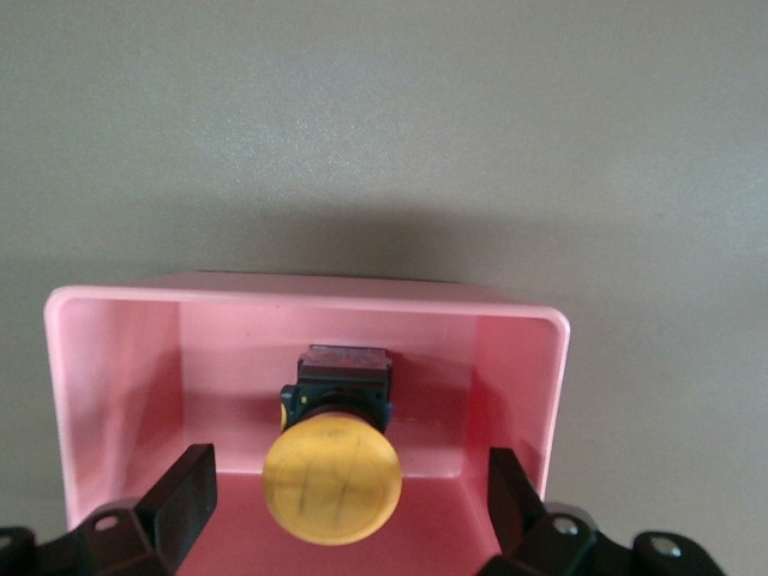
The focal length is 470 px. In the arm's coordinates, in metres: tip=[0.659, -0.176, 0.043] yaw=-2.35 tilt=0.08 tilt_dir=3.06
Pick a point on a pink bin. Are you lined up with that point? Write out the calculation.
Pink bin: pixel (300, 293)
Spot straight below the gripper: (356, 458)
Gap right in the image: about -0.014 m
Gap up in the image: about 0.063 m
Image right, in the arm's axes = (cos(yaw), sin(yaw)) = (cos(-2.35), sin(-2.35)) = (-0.703, -0.711)
Image up, in the arm's axes = (-sin(yaw), cos(yaw)) = (0.711, -0.703)
Move = gap right * image right + gap up * image up = -0.014 * (-0.703, -0.711) + 0.063 * (0.711, -0.703) = (0.055, -0.034) m
Target = tip + move = (0.659, -0.176) + (0.055, -0.034) = (0.714, -0.210) m
Distance to move = sqrt(0.055^2 + (-0.034)^2) = 0.065 m
Lined up (within 0.02 m)? 0.065 >= 0.02, so no
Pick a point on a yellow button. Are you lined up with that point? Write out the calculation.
Yellow button: pixel (333, 483)
Spot straight below the gripper: (356, 458)
Gap right in the image: about -0.006 m
Gap up in the image: about 0.014 m (measured in the arm's xy plane; from this camera angle, the point appears below the landing spot)
Image right, in the arm's axes = (cos(yaw), sin(yaw)) = (cos(-2.35), sin(-2.35)) = (-0.703, -0.711)
Image up, in the arm's axes = (-sin(yaw), cos(yaw)) = (0.711, -0.703)
Move = gap right * image right + gap up * image up = -0.006 * (-0.703, -0.711) + 0.014 * (0.711, -0.703) = (0.014, -0.006) m
Target = tip + move = (0.659, -0.176) + (0.014, -0.006) = (0.673, -0.182) m
Distance to move = sqrt(0.014^2 + (-0.006)^2) = 0.015 m
Lined up (within 0.02 m)? 0.015 < 0.02, so yes
